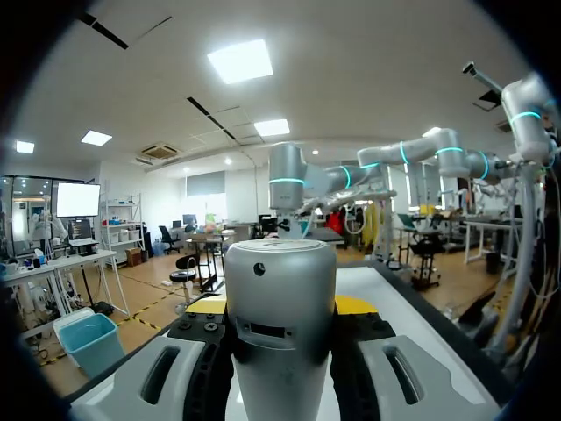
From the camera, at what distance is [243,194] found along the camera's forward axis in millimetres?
5377

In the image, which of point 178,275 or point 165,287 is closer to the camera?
point 178,275

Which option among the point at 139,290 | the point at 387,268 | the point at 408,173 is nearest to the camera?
the point at 387,268

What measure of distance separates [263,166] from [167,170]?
291.6cm

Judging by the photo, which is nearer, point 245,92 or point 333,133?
point 245,92

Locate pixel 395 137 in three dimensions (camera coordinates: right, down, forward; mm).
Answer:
(2597, -1866, 3494)

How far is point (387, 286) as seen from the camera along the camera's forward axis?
0.521 metres

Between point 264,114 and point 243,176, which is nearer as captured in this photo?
point 264,114

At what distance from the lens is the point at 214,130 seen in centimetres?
304.1

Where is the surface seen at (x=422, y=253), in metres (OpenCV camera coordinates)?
(1.752, 0.458, 1.848)

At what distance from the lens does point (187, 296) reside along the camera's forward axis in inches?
68.94

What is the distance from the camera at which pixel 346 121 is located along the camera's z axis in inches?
118.27

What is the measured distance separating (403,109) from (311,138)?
213.4cm

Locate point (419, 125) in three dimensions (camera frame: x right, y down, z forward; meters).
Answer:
(2.743, -1.857, 2.701)

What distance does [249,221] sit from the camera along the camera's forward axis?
17.775 feet

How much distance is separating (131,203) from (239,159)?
3.235m

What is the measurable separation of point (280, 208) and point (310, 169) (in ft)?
0.542

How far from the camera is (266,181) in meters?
5.375

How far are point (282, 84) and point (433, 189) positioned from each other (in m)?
4.532

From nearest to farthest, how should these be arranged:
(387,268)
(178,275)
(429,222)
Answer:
(387,268), (178,275), (429,222)

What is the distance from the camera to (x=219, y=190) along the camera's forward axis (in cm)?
535.3

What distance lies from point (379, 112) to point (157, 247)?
614.0cm

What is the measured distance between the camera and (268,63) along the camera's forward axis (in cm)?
146.6
